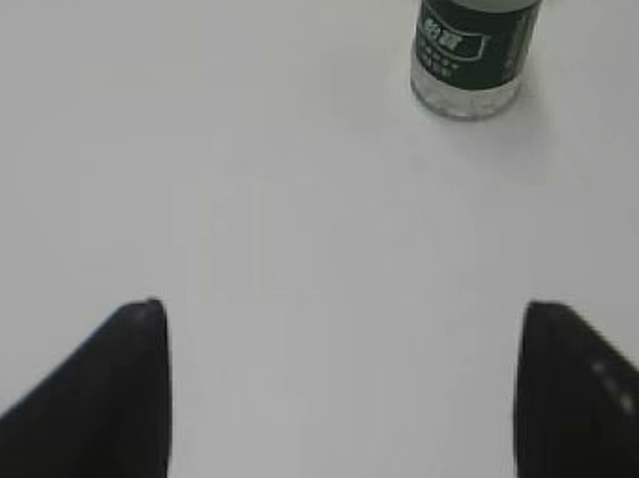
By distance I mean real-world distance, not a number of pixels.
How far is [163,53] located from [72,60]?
1.94 inches

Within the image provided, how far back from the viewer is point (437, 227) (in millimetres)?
434

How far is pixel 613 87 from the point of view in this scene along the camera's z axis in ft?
1.61

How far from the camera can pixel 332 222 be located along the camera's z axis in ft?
1.43

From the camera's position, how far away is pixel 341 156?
0.46 meters

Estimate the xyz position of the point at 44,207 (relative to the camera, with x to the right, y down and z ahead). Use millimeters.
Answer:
(-129, -15, 435)

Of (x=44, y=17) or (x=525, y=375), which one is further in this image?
(x=44, y=17)

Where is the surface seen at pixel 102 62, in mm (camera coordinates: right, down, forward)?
(-118, -95, 494)

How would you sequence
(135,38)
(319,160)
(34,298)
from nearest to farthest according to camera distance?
(34,298) < (319,160) < (135,38)

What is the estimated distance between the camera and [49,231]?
1.399ft

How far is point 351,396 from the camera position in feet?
1.26

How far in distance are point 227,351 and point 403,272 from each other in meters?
0.09

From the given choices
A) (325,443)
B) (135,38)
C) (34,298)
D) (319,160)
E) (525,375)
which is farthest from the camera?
(135,38)

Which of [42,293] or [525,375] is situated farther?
[42,293]

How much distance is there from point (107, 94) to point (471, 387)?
0.24 metres

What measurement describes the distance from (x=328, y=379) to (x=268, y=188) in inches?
4.08

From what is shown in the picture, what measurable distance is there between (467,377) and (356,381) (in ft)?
0.15

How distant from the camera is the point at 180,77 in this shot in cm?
48.8

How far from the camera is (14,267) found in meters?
0.41

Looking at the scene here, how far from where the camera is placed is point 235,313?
404 mm

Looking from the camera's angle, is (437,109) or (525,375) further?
(437,109)

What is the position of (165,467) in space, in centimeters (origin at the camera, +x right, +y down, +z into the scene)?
(-1.9, 2.9, 12.2)

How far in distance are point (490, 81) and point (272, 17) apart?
142 millimetres
